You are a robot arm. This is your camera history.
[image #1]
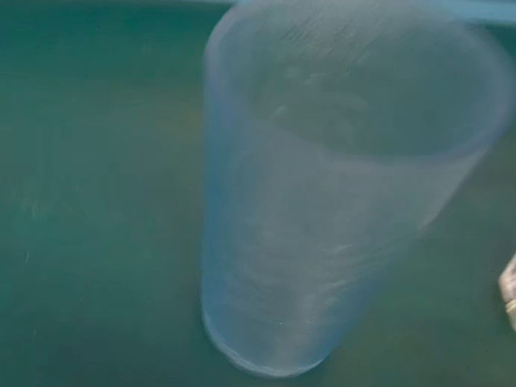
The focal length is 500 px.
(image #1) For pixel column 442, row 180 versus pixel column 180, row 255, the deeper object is pixel column 180, row 255.
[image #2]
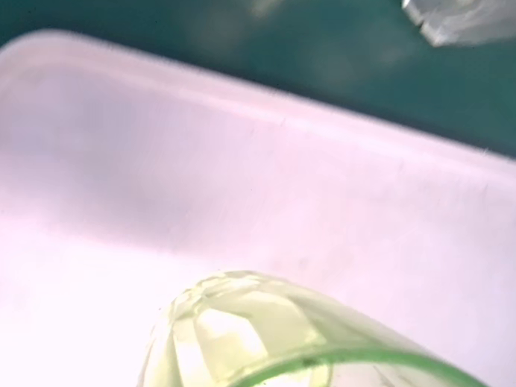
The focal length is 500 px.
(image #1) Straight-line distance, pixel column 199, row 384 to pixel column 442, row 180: 138 mm.
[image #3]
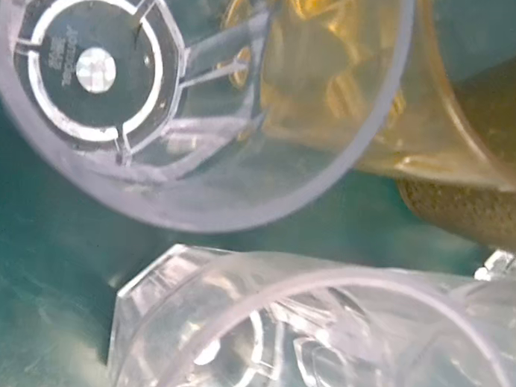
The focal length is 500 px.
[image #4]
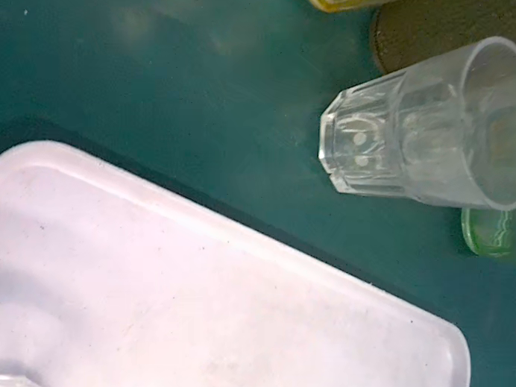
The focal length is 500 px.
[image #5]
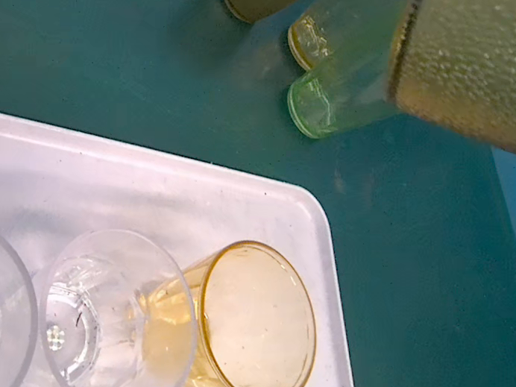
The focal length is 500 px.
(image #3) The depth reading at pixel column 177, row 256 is 178 mm.
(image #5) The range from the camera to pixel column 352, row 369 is 465 mm.
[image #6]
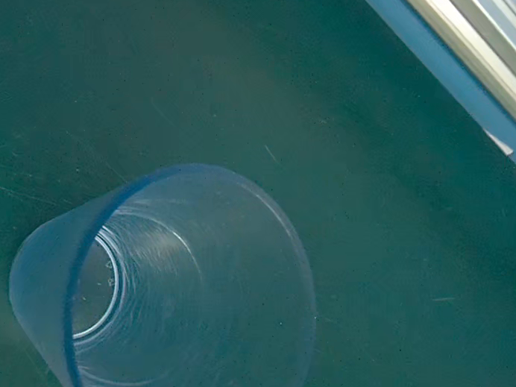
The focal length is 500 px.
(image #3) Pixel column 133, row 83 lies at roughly 167 mm from the camera.
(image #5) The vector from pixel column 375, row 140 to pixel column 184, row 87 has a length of 255 mm.
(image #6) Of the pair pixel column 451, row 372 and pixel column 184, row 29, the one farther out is pixel column 451, row 372.
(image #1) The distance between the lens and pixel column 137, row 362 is 227 mm.
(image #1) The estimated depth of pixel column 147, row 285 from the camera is 252 mm.
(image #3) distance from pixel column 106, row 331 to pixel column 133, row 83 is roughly 80 mm
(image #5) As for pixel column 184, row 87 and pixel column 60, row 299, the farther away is pixel column 184, row 87.
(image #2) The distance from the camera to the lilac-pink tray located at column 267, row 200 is 250 mm.
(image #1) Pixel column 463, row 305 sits 283 mm from the camera.
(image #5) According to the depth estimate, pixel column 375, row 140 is 593 mm from the camera.
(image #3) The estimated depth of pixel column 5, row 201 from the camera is 146 mm.
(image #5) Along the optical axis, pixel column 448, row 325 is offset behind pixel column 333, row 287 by 127 mm.
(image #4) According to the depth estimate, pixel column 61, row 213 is 215 mm from the camera.
